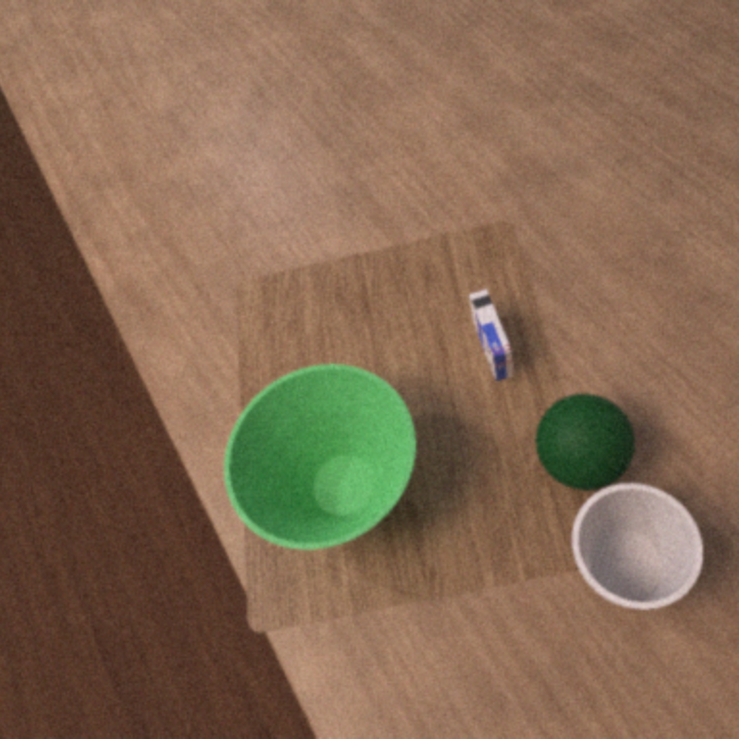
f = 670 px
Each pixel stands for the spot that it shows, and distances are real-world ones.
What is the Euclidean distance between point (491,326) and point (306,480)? About 7.7 inches
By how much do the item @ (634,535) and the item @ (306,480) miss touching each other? About 4.5 inches
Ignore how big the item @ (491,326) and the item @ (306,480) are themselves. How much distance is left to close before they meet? About 3.5 inches
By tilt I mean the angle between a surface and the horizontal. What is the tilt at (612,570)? About 0°
